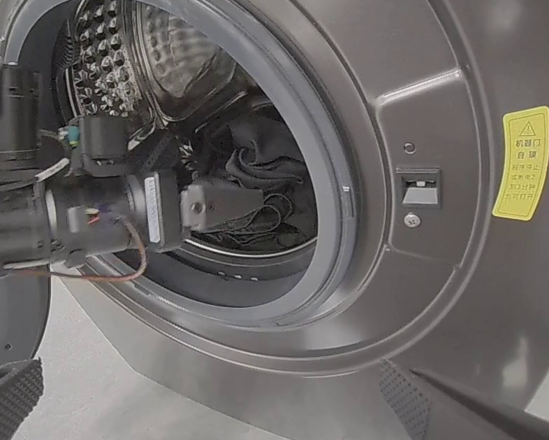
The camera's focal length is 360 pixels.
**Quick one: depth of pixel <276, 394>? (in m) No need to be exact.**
0.41 m.

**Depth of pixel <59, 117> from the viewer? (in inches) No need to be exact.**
13 in.

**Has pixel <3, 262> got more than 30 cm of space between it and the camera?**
No.

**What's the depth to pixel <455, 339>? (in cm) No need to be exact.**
23 cm.

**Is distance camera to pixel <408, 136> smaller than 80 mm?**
No.

